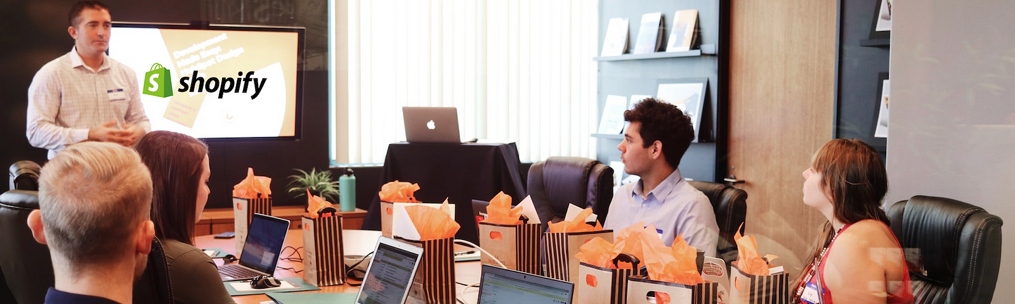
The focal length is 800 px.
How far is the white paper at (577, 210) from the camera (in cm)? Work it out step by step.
Edges: (566, 213), (597, 215)
Real size ~ 7.9 cm
Apparent size = sqrt((597 - 566)**2 + (215 - 213)**2) = 31 px
Depth = focal length * real size / apparent size = 800 * 7.9 / 31 = 203.9 cm
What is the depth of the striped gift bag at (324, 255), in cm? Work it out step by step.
Edges: (321, 217), (324, 286)
Real size ~ 20.4 cm
Apparent size = sqrt((324 - 321)**2 + (286 - 217)**2) = 69 px
Depth = focal length * real size / apparent size = 800 * 20.4 / 69 = 236.5 cm
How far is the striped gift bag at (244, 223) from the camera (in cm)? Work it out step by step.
Edges: (239, 197), (239, 254)
Real size ~ 19.9 cm
Apparent size = 254 - 197 = 57 px
Depth = focal length * real size / apparent size = 800 * 19.9 / 57 = 279.3 cm
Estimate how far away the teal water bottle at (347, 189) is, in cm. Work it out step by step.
Edges: (347, 168), (347, 211)
Real size ~ 25.2 cm
Apparent size = 211 - 168 = 43 px
Depth = focal length * real size / apparent size = 800 * 25.2 / 43 = 468.8 cm
